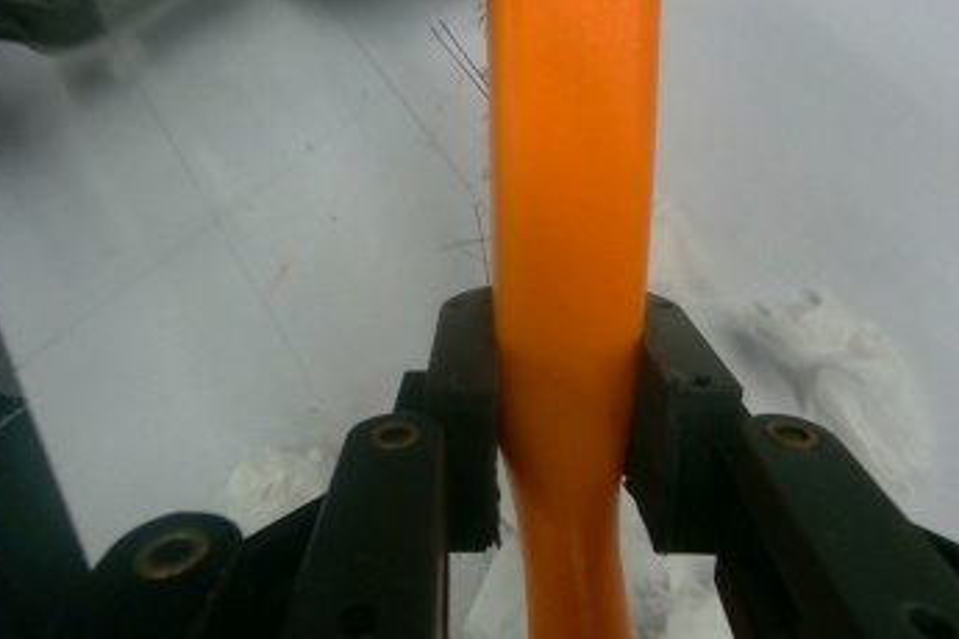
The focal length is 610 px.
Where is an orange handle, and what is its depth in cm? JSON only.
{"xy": [571, 20], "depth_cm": 7.6}
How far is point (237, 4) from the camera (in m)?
0.277
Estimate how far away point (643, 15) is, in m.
0.078
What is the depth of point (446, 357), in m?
0.085
